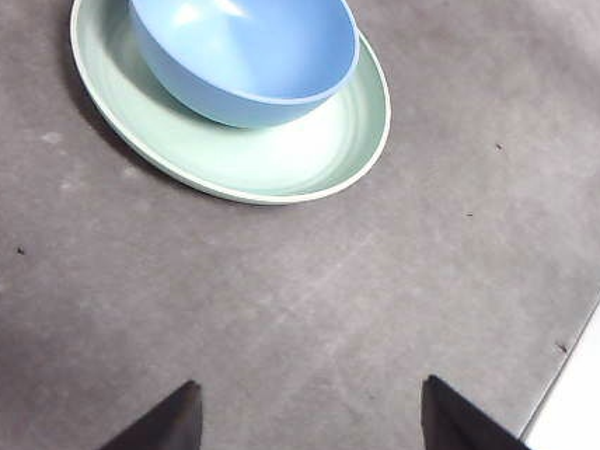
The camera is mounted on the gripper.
> How far apart are the point at 484,243 and the point at 337,202 in real space, point to point (millimetres)? No need to be exact. Answer in a sentence.
In the real scene, the point at 484,243 and the point at 337,202 are separated by 111 mm, point to point.
> camera to the point at 367,14 longer than camera to the point at 219,276?
Yes.
> i need the depth for the point at 400,297
Answer in millimetres. No need to be exact. Answer in a sentence.
The z-distance from the camera to the point at 400,297 is 382 mm.
> Depth check: which is nearer the camera, the point at 484,243 or the point at 86,272? Answer in a sentence.
Of the point at 484,243 and the point at 86,272, the shallower in depth is the point at 86,272.
> Please compute the straight-line distance between the point at 367,14 and the point at 219,276. Answer in millimetres. No need to be exact. Answer in a sentence.
The vector from the point at 367,14 to the point at 219,276 has a length of 271 mm.
